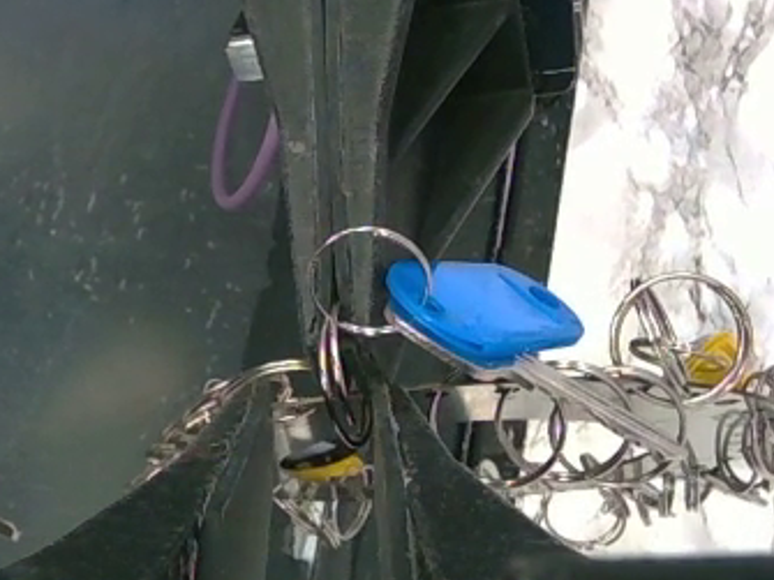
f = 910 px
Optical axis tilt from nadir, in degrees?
29°
